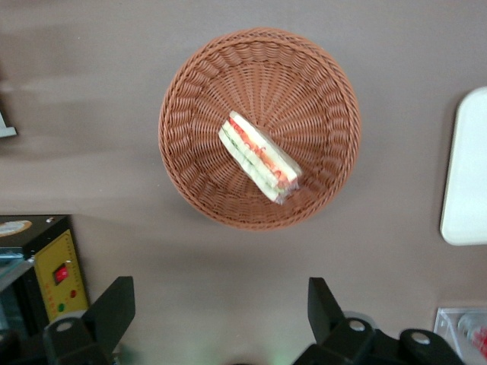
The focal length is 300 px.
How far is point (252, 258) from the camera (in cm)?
55.4
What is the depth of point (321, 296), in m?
0.125
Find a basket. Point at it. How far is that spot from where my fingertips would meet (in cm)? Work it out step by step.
Where the fingertips would meet: at (223, 280), depth ≈ 16.3 cm
Basket: at (194, 91), depth ≈ 43.7 cm
Ahead = object depth - fingertip depth = 43.7 - 16.3 = 27.4 cm
Right of the fingertips ≈ -6.4 cm
Down from the fingertips ≈ -19.3 cm
Straight-line distance = √(ahead² + right² + down²) = √(27.4² + (-6.4)² + (-19.3)²) = 34.1 cm
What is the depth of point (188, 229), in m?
0.538
